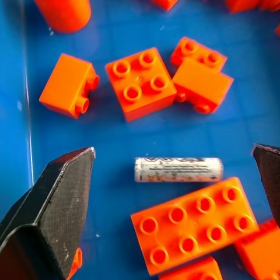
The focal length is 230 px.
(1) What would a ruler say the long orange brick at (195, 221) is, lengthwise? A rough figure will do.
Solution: ~60 millimetres
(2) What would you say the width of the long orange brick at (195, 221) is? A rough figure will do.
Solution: ~30 millimetres
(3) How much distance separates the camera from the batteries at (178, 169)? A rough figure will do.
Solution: ~121 millimetres
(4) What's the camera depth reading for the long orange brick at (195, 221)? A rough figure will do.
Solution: ~117 millimetres
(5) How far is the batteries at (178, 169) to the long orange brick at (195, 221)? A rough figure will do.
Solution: ~28 millimetres
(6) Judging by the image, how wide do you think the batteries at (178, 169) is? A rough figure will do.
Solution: ~13 millimetres
